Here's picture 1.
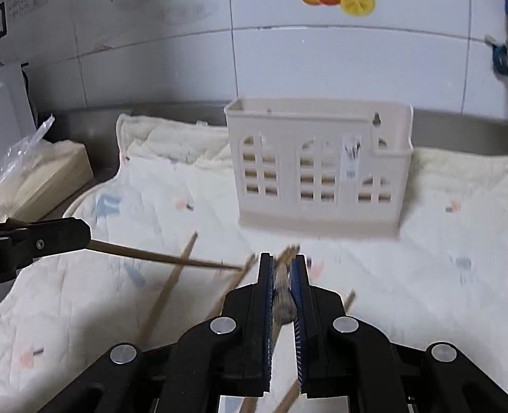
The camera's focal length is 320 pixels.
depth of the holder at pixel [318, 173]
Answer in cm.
31.9 centimeters

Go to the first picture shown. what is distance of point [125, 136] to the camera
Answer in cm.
50.7 centimeters

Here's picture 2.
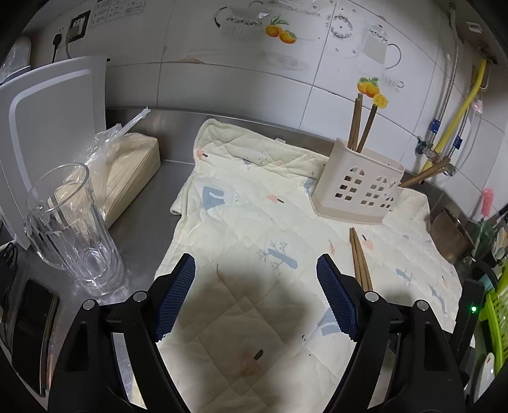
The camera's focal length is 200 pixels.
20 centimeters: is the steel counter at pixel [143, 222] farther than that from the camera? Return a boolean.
true

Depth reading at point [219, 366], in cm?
13.9 centimeters

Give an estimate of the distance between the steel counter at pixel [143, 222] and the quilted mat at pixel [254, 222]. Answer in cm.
17.9 centimeters

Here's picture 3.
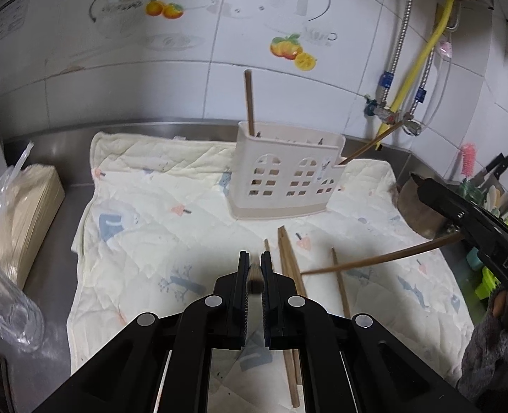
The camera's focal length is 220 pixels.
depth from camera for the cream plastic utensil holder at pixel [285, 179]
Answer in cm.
32.5 centimeters

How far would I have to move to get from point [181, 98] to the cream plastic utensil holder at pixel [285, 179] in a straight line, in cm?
23.4 centimeters

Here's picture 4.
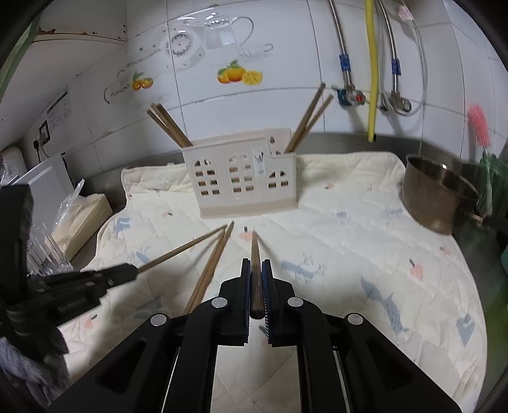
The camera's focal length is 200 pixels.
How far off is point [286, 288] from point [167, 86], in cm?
49.2 centimeters

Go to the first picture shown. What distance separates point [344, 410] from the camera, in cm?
19.3 centimeters

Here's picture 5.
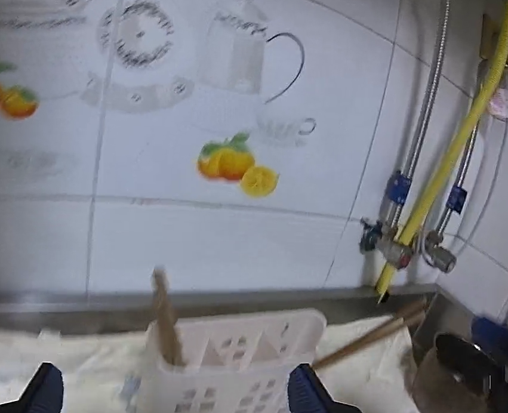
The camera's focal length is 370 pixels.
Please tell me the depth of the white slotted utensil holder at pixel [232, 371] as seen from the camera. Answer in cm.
27.7 centimeters

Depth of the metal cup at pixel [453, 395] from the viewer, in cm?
42.1 centimeters

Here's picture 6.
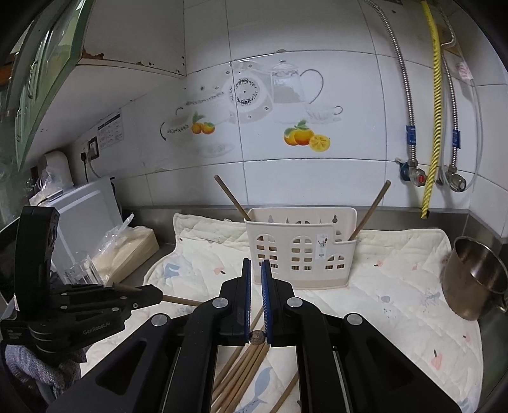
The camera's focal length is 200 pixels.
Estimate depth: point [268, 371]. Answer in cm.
20.9 centimeters

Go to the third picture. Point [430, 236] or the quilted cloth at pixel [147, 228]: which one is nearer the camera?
the quilted cloth at pixel [147, 228]

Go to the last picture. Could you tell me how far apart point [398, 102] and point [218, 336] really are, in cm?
49.2 centimeters

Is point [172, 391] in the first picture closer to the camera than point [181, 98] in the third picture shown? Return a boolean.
true

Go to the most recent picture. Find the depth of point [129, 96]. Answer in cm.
39.6 centimeters

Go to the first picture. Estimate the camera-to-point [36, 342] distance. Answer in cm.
24.9 centimeters

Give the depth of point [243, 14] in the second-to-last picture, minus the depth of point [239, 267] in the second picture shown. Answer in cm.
9.5 centimeters

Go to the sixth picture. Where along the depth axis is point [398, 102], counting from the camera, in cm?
28.2 centimeters

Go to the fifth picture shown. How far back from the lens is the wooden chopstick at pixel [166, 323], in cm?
21.5 centimeters

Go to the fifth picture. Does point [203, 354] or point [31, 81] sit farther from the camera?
point [203, 354]

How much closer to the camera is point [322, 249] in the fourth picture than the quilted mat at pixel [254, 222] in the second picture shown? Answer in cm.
4.1 centimeters

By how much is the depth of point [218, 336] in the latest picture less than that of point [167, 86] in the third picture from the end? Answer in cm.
29.3 centimeters

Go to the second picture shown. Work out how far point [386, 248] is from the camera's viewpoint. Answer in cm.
33.5 centimeters

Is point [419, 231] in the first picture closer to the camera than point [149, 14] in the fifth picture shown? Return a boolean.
false

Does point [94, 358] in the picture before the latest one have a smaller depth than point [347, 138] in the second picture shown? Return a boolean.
true

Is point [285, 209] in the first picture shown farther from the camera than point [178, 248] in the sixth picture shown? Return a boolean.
false

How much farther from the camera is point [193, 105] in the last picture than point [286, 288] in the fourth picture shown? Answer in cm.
32.4 centimeters

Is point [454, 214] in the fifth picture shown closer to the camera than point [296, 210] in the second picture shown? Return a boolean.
false

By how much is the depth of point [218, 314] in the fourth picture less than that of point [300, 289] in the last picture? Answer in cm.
28.2 centimeters

